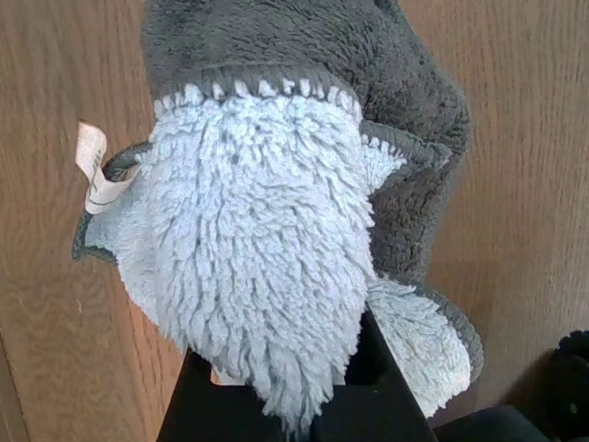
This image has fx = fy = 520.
* **the surface at (106, 25)/the surface at (507, 110) closer to camera:** surface at (106, 25)
* **distance from camera to the surface at (65, 67) (centimeters):** 41.3
* **the surface at (515, 208) camera depth (centimeters):** 50.3
